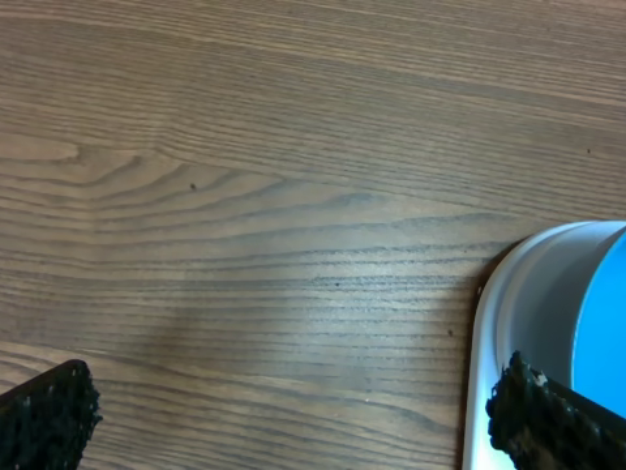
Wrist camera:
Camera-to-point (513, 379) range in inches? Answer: approx. 3.8 inches
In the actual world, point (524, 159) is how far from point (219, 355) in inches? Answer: approx. 9.1 inches
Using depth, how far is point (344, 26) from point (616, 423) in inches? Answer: approx. 11.5 inches
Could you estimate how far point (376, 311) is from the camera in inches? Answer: approx. 9.9 inches
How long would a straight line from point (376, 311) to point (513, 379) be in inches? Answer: approx. 6.2 inches
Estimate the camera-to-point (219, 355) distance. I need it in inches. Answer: approx. 9.4 inches
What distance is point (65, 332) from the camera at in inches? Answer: approx. 9.3 inches
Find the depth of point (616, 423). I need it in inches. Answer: approx. 2.7 inches
